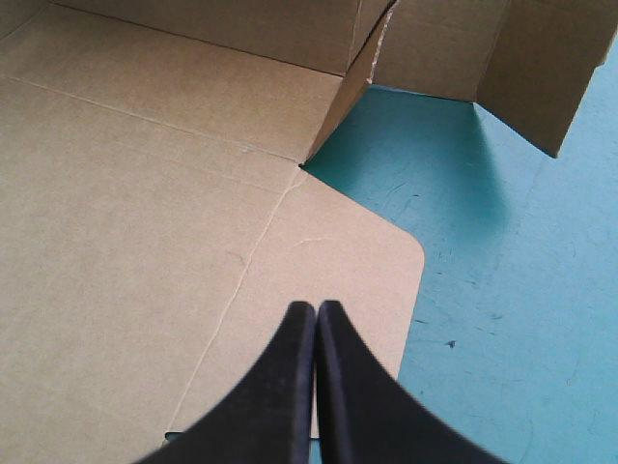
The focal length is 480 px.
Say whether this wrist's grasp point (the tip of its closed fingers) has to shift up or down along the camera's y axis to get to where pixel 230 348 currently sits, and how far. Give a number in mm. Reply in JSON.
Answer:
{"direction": "down", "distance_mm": 42}

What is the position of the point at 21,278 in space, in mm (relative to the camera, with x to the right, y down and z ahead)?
(-161, 39, 270)

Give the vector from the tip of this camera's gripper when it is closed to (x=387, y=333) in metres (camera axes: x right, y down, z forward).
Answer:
(0.043, 0.036, 0.142)

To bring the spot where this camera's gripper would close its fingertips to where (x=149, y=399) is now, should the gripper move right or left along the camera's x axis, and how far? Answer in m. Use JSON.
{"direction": "left", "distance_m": 0.080}

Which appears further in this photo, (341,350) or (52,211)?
(52,211)

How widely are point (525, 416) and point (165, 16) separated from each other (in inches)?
14.89

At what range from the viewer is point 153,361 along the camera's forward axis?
248 millimetres

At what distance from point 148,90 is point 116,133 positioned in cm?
4.9

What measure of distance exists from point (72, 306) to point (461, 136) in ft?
0.923

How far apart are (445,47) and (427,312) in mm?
195

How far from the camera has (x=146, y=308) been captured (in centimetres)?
26.4

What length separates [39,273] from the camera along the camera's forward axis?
0.273m

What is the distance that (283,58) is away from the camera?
392 mm

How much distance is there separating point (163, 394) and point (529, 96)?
0.952 feet

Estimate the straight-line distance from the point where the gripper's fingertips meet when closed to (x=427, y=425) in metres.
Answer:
0.056

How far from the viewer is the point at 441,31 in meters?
0.340

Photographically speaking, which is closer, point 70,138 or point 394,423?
point 394,423

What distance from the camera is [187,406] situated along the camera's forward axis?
0.776 ft

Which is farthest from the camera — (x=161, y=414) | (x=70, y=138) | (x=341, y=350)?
(x=70, y=138)

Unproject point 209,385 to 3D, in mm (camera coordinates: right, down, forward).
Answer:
(-50, 89, 243)

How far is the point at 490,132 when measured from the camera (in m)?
0.360

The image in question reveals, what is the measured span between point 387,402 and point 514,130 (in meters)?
0.334

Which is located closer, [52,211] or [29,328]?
[29,328]

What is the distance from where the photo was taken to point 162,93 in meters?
0.365

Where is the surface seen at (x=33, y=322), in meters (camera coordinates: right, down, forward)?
(-0.146, 0.060, 0.256)

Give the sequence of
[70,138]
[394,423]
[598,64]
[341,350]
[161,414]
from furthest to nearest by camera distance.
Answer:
[70,138] → [598,64] → [161,414] → [341,350] → [394,423]

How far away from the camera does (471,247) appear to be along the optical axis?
30.1 centimetres
